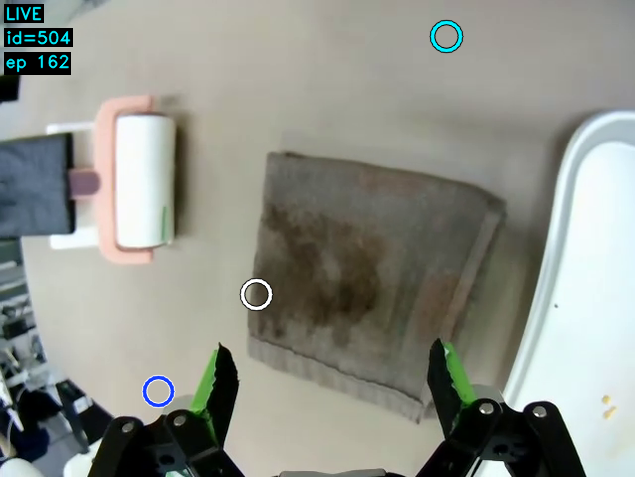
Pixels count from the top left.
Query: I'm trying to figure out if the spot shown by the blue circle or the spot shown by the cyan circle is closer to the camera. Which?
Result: The spot shown by the cyan circle
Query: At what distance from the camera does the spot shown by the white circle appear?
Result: 276 mm
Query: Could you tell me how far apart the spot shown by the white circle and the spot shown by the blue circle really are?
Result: 234 mm
